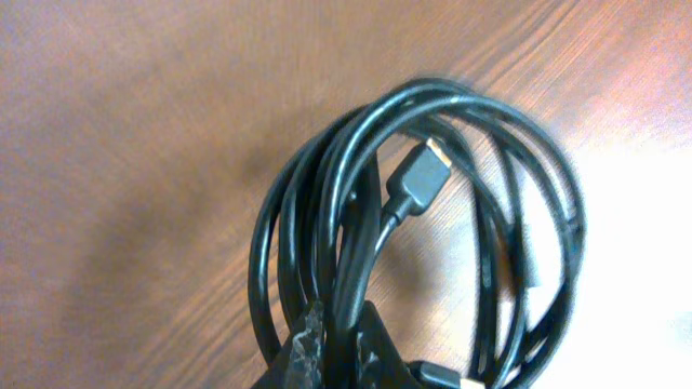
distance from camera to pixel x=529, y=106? 240 mm
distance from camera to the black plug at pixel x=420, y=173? 111 mm
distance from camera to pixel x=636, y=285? 217 mm
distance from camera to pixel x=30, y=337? 153 mm
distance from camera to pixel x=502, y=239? 194 mm
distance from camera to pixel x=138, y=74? 195 mm
